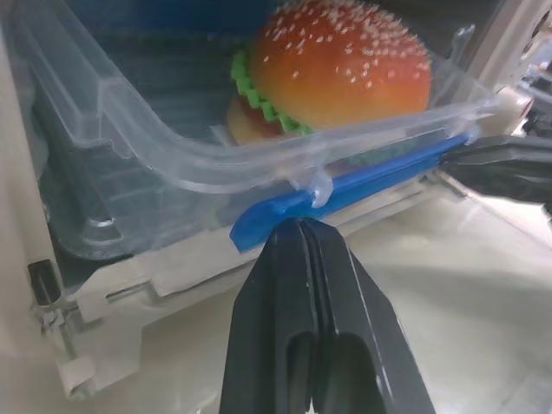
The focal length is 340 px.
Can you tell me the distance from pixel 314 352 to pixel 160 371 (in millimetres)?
98

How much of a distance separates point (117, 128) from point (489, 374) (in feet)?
0.665

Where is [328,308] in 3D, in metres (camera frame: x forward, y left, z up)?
(0.062, -0.010, -0.018)

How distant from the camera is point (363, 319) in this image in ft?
0.199

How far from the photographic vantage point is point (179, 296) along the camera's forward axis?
0.435ft

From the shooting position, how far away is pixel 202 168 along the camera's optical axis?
7.7 centimetres

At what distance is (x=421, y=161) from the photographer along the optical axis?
6.28 inches

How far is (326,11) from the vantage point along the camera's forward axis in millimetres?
167

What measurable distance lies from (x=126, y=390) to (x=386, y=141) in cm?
13.4

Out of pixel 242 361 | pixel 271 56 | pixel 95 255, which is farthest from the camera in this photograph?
pixel 271 56

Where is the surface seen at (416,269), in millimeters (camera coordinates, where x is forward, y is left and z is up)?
(221, -91, -41)

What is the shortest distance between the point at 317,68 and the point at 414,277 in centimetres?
14.1

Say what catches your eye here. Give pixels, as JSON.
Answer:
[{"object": "clear food container", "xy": [130, 130]}]

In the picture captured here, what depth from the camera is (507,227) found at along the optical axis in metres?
0.288

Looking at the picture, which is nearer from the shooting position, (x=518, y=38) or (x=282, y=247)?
(x=282, y=247)

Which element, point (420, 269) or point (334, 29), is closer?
point (334, 29)

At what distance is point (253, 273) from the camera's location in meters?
0.075

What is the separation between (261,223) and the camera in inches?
4.06
